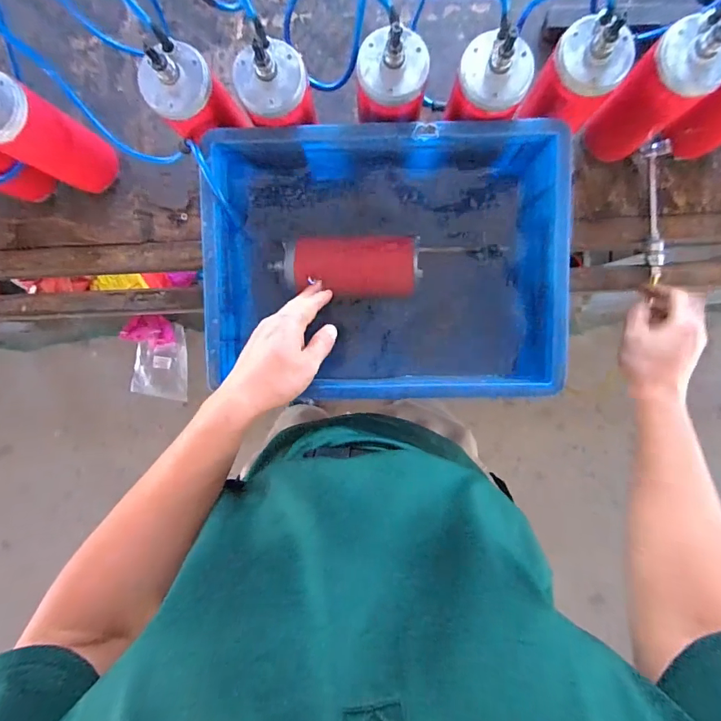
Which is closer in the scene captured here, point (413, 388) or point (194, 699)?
point (194, 699)

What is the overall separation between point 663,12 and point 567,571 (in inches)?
56.30

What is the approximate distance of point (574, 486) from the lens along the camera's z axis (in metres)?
1.33

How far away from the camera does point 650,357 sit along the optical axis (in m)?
0.47

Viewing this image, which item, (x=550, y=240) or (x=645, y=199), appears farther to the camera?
(x=645, y=199)

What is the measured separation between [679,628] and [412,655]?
31.0cm

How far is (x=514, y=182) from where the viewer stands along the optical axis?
1.671ft

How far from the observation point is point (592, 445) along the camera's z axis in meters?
1.26

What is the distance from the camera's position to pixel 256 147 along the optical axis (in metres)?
0.50

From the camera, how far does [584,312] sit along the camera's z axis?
1317 millimetres

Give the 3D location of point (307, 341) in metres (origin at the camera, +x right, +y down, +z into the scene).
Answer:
(-0.056, -0.021, 0.450)

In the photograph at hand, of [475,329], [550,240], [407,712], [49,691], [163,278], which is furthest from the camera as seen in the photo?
[163,278]

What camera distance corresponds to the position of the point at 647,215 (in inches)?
22.73

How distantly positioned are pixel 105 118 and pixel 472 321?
1.988 feet

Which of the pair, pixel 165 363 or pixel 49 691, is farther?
pixel 165 363

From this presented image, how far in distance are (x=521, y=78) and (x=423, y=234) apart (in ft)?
0.59

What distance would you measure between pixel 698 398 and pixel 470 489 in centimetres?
157.0

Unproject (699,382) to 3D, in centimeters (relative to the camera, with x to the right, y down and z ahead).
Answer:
(120.5, 7.7, 150.6)

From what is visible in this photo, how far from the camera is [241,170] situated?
50.1 cm

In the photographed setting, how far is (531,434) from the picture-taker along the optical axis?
4.539ft

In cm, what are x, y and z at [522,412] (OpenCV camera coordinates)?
(52.6, 16.9, 137.3)

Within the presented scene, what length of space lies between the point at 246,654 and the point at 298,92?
0.48 meters

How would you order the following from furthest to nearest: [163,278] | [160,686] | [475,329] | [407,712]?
1. [163,278]
2. [475,329]
3. [160,686]
4. [407,712]
